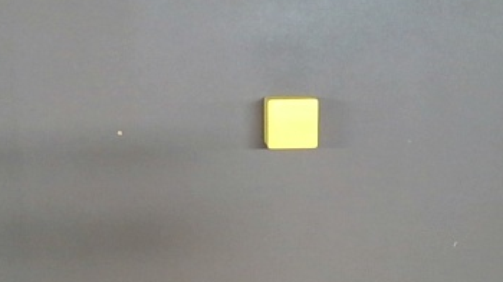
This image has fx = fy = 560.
The block width? No need to be exact.
Answer:
0.05 meters wide.
What's the camera depth reading for the block? No need to be exact.
Answer:
Roughly 0.55 meters.
